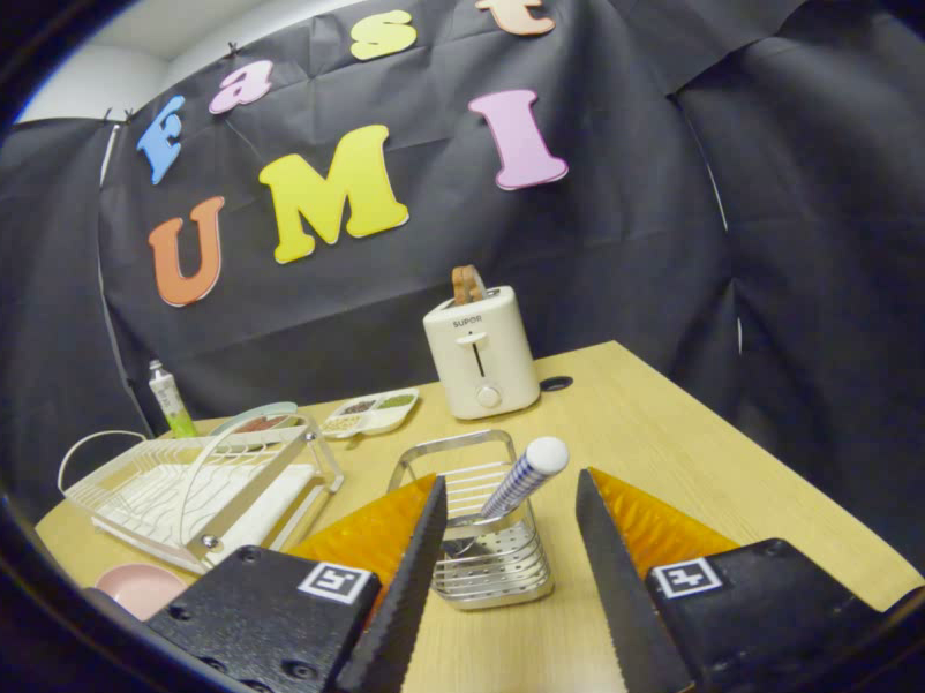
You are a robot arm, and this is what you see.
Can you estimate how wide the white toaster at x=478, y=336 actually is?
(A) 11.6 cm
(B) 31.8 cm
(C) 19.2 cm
(A) 11.6 cm
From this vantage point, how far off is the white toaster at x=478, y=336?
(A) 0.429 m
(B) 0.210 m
(A) 0.429 m
